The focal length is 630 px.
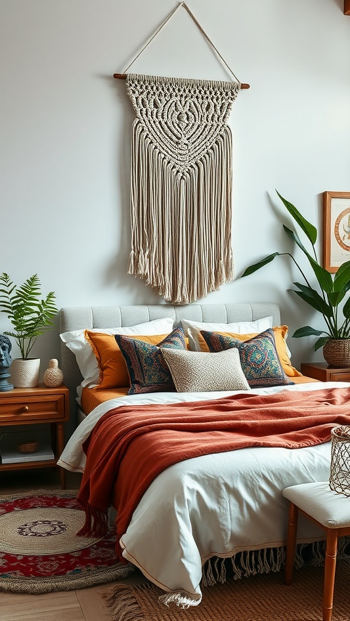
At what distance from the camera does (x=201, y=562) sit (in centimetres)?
223

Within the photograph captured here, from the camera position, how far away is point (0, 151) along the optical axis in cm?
398

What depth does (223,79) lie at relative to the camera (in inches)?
175

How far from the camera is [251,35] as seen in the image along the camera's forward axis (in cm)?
452

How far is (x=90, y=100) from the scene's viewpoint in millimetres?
4163

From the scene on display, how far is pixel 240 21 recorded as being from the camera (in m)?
4.48

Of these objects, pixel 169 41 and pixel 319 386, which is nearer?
pixel 319 386

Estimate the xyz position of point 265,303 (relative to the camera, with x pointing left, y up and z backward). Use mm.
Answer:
(-658, 52, -4580)

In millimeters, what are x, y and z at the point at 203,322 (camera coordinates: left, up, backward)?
(-194, -82, -4340)

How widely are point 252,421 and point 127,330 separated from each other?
1.49 metres

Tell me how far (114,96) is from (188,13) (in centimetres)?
79

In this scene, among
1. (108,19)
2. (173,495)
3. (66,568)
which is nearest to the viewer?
(173,495)

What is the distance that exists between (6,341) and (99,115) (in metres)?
1.62

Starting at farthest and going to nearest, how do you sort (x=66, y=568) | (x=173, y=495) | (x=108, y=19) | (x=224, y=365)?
(x=108, y=19) → (x=224, y=365) → (x=66, y=568) → (x=173, y=495)

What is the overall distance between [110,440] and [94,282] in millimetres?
1648

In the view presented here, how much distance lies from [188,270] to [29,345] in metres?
1.20

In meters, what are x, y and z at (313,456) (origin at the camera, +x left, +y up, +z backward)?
(-0.55, -0.58, -2.51)

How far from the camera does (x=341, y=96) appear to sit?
480cm

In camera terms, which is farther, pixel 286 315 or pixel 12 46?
pixel 286 315

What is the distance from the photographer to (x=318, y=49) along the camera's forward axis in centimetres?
470

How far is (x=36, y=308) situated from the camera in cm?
413

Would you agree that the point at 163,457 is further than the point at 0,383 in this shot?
No

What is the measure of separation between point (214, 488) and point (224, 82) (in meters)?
3.06
